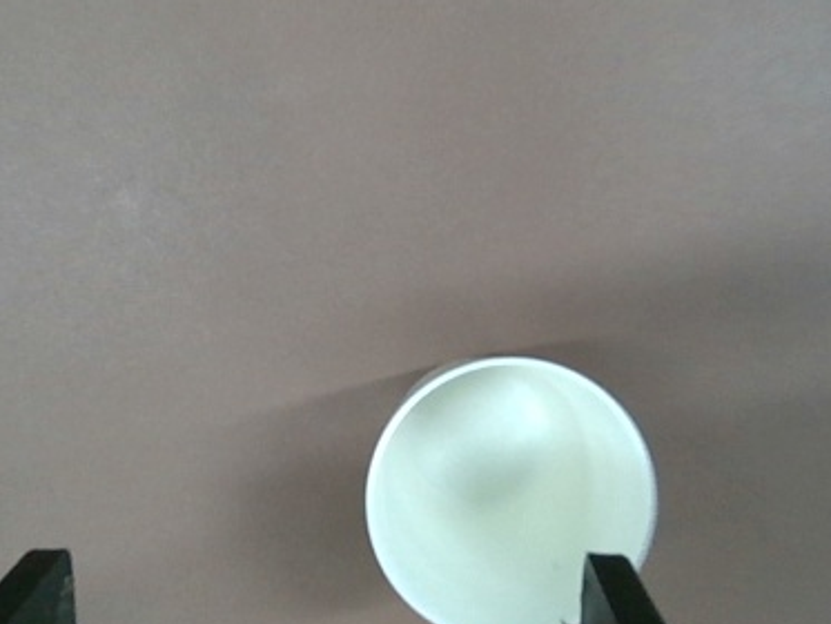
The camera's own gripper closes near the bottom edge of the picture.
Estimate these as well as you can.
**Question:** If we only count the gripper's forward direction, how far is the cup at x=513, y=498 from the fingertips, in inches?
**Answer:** Approx. 5.5 in.

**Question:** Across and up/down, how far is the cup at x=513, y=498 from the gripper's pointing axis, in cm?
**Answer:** The gripper should go 5.7 cm to the right and 3.0 cm down.

